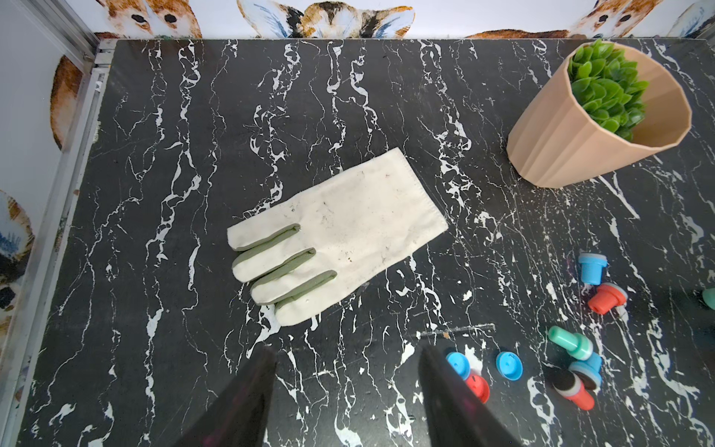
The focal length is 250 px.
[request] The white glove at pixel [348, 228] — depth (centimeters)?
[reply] The depth is 31.4 centimeters.
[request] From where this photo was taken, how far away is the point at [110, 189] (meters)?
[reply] The camera is 0.316 meters from the point at [110, 189].
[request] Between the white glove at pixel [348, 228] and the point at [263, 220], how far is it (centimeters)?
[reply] About 10.6 centimeters apart.
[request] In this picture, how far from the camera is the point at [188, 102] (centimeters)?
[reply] About 36.5 centimeters from the camera.
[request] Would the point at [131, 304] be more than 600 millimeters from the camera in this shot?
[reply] No
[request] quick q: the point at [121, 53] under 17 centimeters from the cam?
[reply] No
